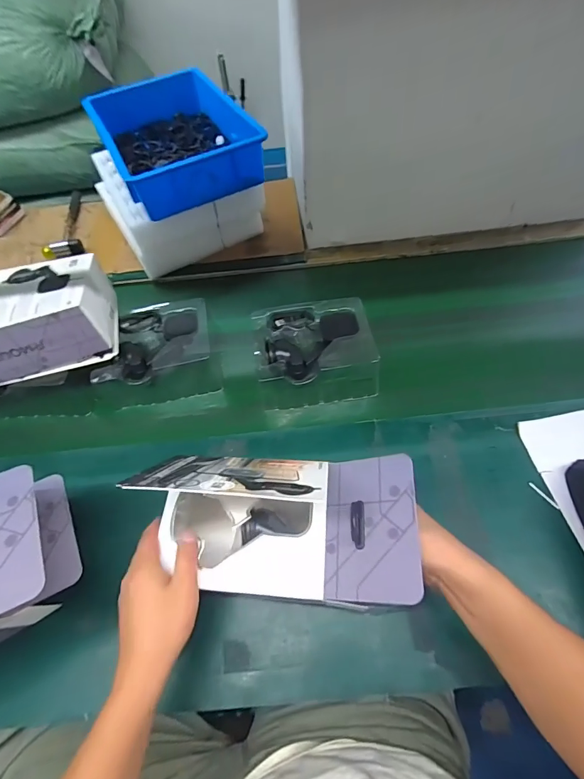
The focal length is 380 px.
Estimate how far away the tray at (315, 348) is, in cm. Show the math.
Edge pixels: (255, 367), (377, 347)
Physical size ≈ 20.8 cm
Size in the image = √((377 − 255)² + (367 − 347)²) = 124 px
Distance from the camera = focal length × physical size ÷ size in the image = 380 × 20.8 ÷ 124 = 63.7 cm
